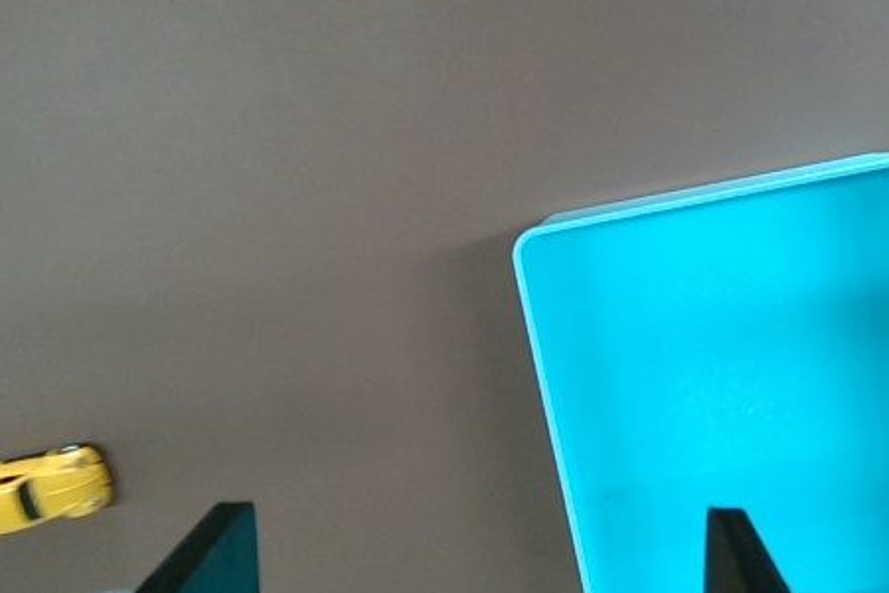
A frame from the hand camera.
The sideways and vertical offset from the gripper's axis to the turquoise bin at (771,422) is 169 millimetres to the right and 97 millimetres down.
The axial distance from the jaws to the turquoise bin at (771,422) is 334 millimetres.
